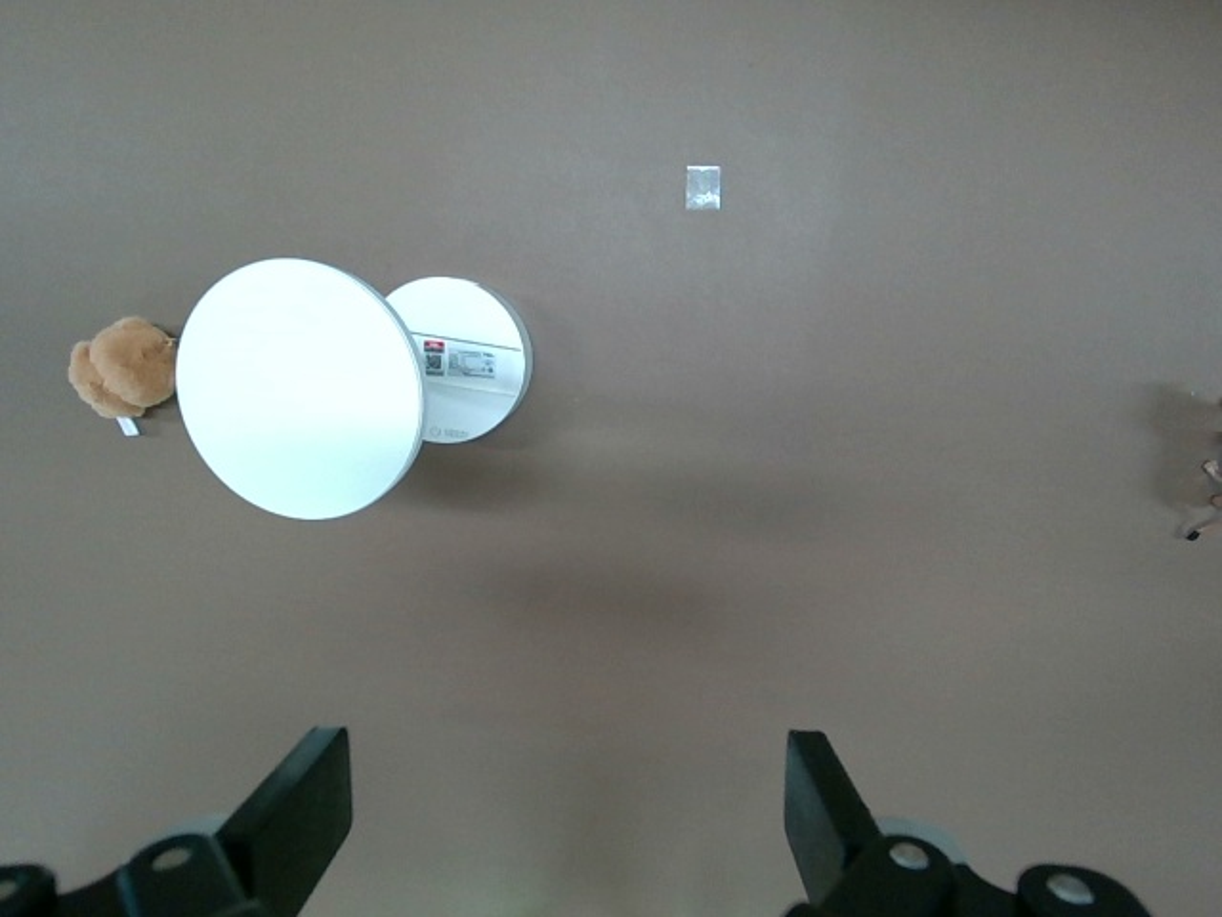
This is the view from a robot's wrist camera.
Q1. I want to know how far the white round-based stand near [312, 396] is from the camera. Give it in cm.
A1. 32.8cm

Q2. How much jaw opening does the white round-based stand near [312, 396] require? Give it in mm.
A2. 106mm

